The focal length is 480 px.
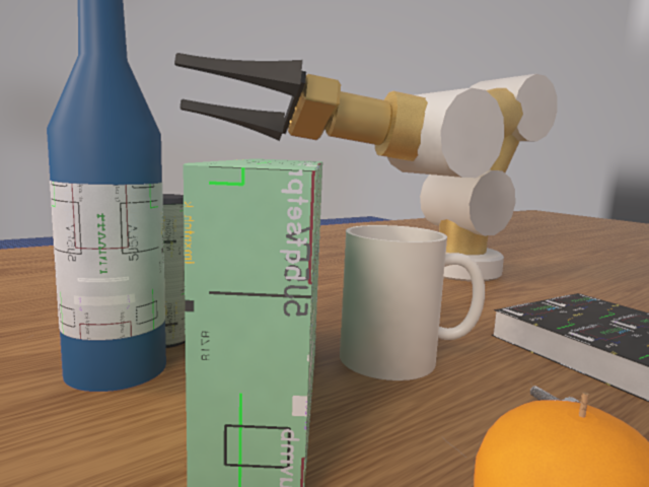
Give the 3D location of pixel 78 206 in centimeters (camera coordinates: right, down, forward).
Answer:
(-16.6, -2.5, 32.1)

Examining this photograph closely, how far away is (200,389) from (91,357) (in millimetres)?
153

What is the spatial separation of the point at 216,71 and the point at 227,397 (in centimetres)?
34.0

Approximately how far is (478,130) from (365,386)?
31.3 centimetres

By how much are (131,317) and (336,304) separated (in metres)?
0.272

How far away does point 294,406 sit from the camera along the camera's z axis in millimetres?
232

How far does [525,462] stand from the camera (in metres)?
0.188

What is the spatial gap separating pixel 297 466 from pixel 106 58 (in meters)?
0.287

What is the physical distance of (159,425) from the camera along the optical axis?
0.307 meters

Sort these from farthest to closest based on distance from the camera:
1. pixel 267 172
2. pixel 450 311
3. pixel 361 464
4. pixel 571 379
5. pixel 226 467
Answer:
pixel 450 311, pixel 571 379, pixel 361 464, pixel 226 467, pixel 267 172

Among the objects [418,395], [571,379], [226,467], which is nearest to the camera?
[226,467]

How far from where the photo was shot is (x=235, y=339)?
22.6cm

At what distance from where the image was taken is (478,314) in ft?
1.332

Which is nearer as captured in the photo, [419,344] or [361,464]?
[361,464]

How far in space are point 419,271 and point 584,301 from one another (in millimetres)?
270

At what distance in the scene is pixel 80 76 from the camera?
1.050ft

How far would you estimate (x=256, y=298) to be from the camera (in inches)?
8.73

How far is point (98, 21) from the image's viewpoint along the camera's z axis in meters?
0.321

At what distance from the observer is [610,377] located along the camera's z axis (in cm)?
39.0

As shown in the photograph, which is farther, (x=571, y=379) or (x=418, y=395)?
(x=571, y=379)

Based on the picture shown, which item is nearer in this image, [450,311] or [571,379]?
[571,379]

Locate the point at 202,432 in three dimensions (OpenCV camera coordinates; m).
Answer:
(-0.060, 0.093, 0.235)

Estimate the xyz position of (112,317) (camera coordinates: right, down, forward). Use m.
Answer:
(-0.151, 0.052, 0.338)
